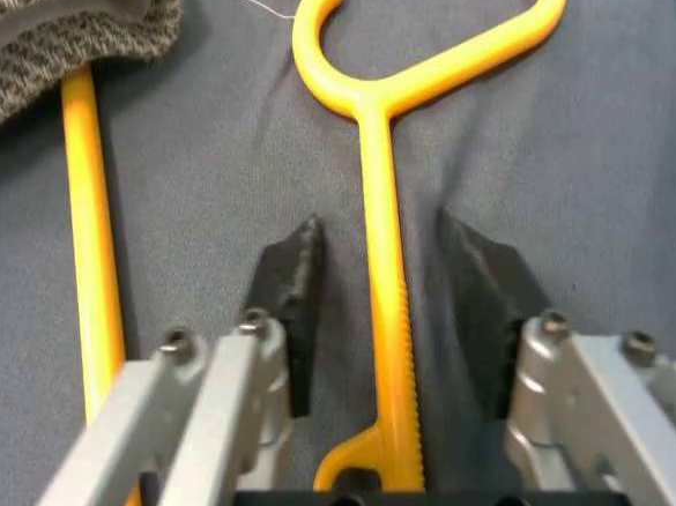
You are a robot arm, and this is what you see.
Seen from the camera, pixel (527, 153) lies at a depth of 0.151 meters.
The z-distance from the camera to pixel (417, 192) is 0.146 meters.
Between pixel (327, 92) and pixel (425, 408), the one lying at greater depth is pixel (327, 92).
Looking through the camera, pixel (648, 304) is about 0.132 meters away.
